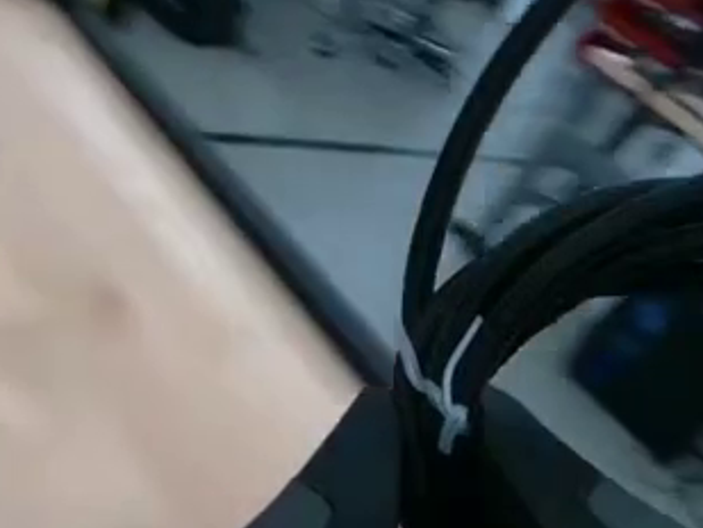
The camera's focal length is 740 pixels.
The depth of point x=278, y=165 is 2719 millimetres.
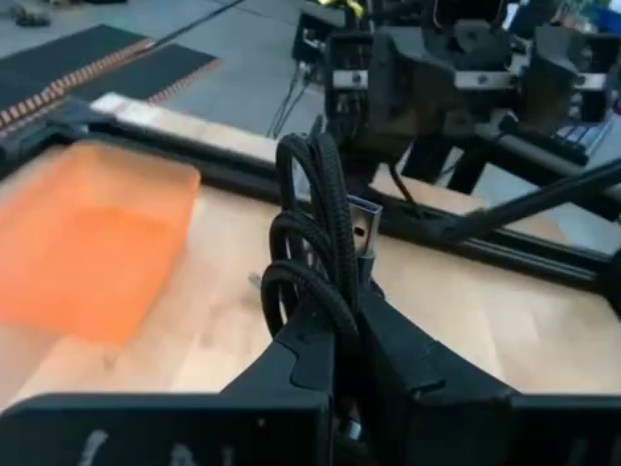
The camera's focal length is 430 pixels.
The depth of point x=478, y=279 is 499 millimetres.
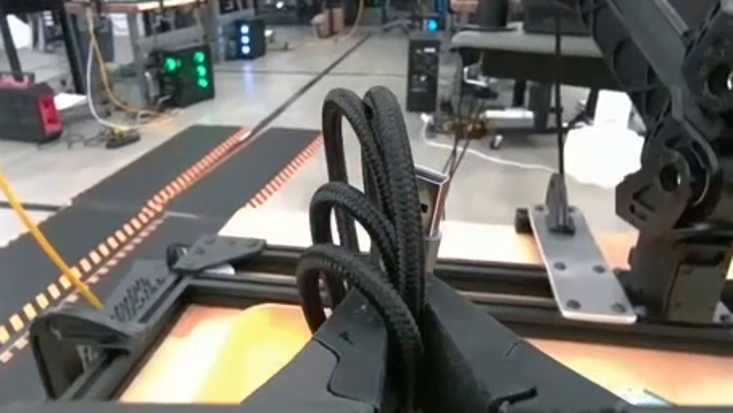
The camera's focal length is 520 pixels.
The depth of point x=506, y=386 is 62 millimetres.
